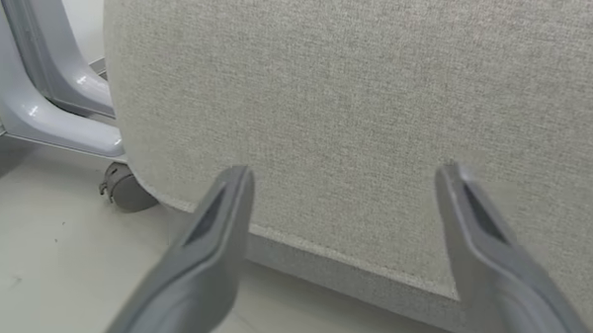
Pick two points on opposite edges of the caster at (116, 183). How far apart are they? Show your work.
True span ≈ 5.7 cm
Opposite edges: (105, 169), (139, 209)
Span in the image = √((139 − 105)² + (209 − 169)²) = 52 px
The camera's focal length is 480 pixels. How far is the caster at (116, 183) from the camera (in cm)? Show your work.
Depth = focal length × true span ÷ span in the image = 480 × 5.7 ÷ 52 = 52.6 cm
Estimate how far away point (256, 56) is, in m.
0.276
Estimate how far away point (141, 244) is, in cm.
49.6
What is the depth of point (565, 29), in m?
0.218
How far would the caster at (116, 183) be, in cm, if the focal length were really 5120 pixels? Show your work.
Depth = focal length × true span ÷ span in the image = 5120 × 5.7 ÷ 52 = 561.2 cm
